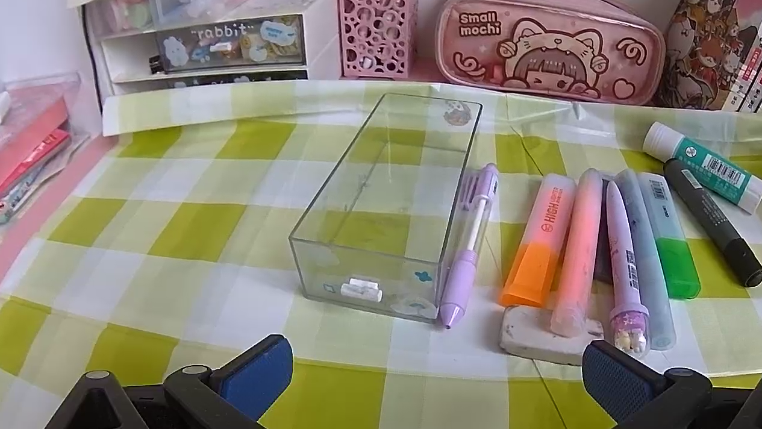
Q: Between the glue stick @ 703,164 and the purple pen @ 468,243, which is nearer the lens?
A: The purple pen.
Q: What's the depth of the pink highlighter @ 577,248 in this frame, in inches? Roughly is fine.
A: 10 in.
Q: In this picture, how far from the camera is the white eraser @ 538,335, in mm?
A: 211 mm.
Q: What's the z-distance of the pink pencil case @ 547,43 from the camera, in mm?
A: 382 mm.
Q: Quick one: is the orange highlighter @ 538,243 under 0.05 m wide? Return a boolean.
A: True
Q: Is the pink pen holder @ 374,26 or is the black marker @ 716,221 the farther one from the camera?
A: The pink pen holder.
